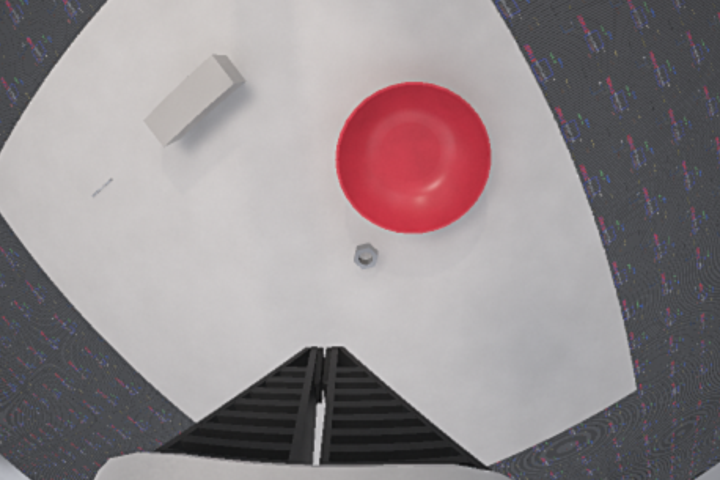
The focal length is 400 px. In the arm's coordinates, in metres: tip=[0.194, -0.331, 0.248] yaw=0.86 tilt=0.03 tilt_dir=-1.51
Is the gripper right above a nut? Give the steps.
Nut: at (365, 262)
Going straight down, the gripper lands at: (353, 141)
Error right in the image ~ 0.011 m
Error up in the image ~ -0.148 m
Image right, in the arm's axes = (cos(yaw), sin(yaw)) = (cos(0.86), sin(0.86)) = (0.652, 0.758)
Image up, in the arm's axes = (-sin(yaw), cos(yaw)) = (-0.758, 0.652)
Move = error right * image right + error up * image up = 0.011 * (0.652, 0.758) + (-0.148) * (-0.758, 0.652) = (0.119, -0.088) m
New position = tip + move = (0.194, -0.331) + (0.119, -0.088) = (0.313, -0.419) m
Length of the move = sqrt(0.119**2 + (-0.088)**2) = 0.148 m
Lined up (within 0.02 m)? 0.148 >= 0.02, so no
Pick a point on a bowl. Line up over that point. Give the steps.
Bowl: at (412, 158)
Going straight down, the gripper lands at: (353, 141)
Error right in the image ~ 0.063 m
Error up in the image ~ -0.022 m
Image right, in the arm's axes = (cos(yaw), sin(yaw)) = (cos(0.86), sin(0.86)) = (0.652, 0.758)
Image up, in the arm's axes = (-sin(yaw), cos(yaw)) = (-0.758, 0.652)
Move = error right * image right + error up * image up = 0.063 * (0.652, 0.758) + (-0.022) * (-0.758, 0.652) = (0.058, 0.033) m
New position = tip + move = (0.194, -0.331) + (0.058, 0.033) = (0.252, -0.298) m
Length of the move = sqrt(0.058**2 + 0.033**2) = 0.067 m
Lined up before the move (within 0.02 m)? 0.067 >= 0.02, so no
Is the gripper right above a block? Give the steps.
Block: at (194, 98)
Going straight down, the gripper lands at: (353, 141)
Error right in the image ~ -0.156 m
Error up in the image ~ 0.057 m
Image right, in the arm's axes = (cos(yaw), sin(yaw)) = (cos(0.86), sin(0.86)) = (0.652, 0.758)
Image up, in the arm's axes = (-sin(yaw), cos(yaw)) = (-0.758, 0.652)
Move = error right * image right + error up * image up = -0.156 * (0.652, 0.758) + 0.057 * (-0.758, 0.652) = (-0.145, -0.081) m
New position = tip + move = (0.194, -0.331) + (-0.145, -0.081) = (0.049, -0.412) m
Length of the move = sqrt((-0.145)**2 + (-0.081)**2) = 0.166 m
Lined up (within 0.02 m)? 0.166 >= 0.02, so no
